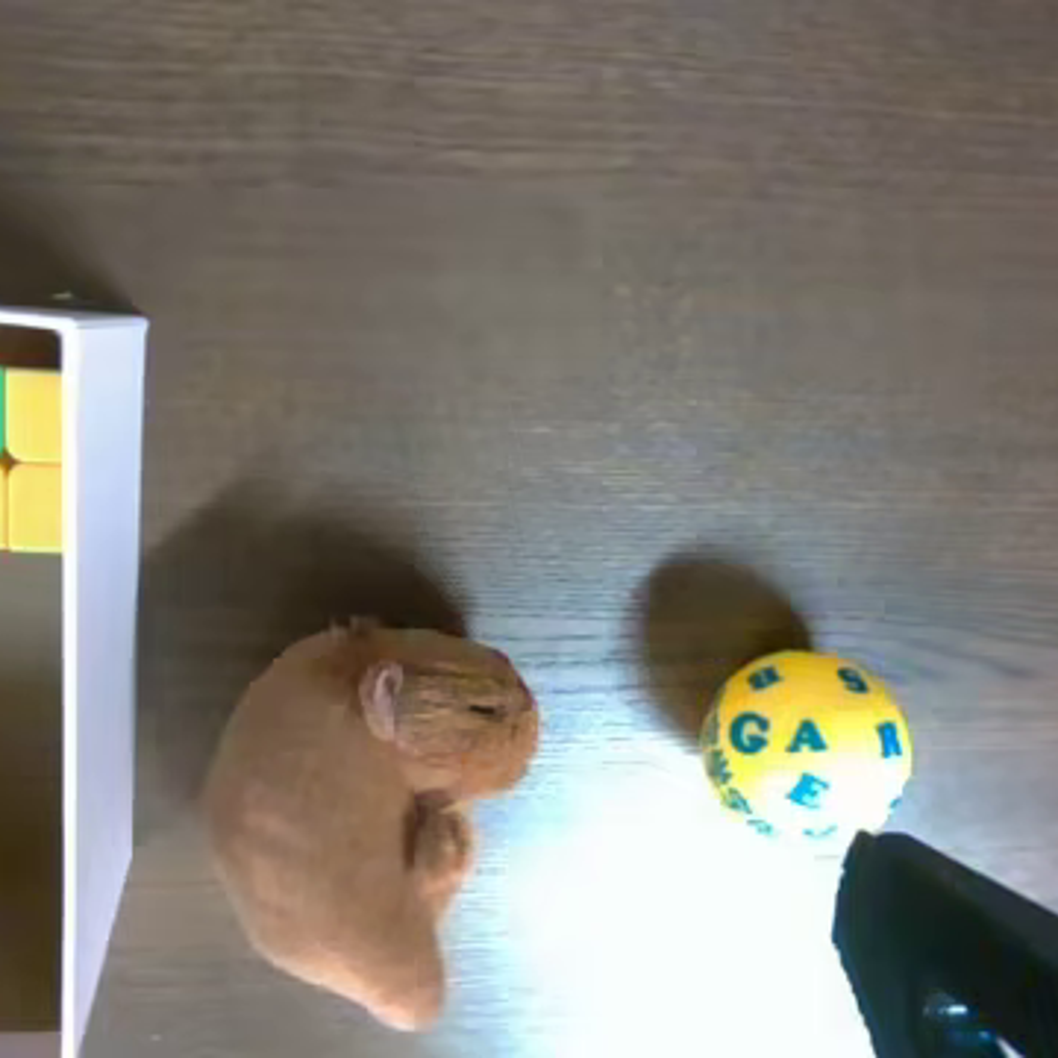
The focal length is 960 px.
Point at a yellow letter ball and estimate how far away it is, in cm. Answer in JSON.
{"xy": [803, 730], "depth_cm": 29.3}
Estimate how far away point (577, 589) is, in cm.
33.4
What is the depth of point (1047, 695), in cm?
36.8
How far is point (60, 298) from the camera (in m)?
0.293
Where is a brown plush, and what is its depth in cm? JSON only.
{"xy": [386, 721], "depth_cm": 26.5}
